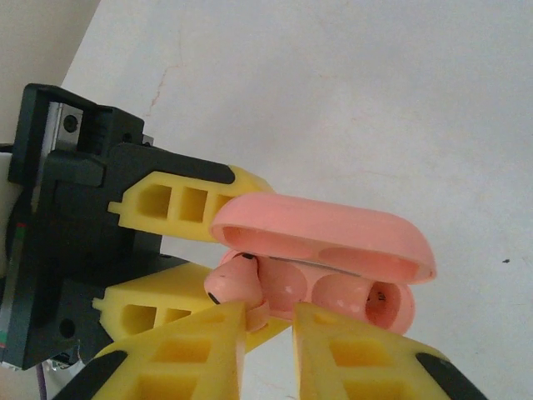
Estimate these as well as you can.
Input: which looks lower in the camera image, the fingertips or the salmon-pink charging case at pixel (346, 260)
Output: The fingertips
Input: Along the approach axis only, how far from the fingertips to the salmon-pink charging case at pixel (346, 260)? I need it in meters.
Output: 0.007 m
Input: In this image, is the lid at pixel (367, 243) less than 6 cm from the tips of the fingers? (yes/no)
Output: Yes
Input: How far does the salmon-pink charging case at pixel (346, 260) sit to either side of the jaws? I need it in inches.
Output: 0.9 in right
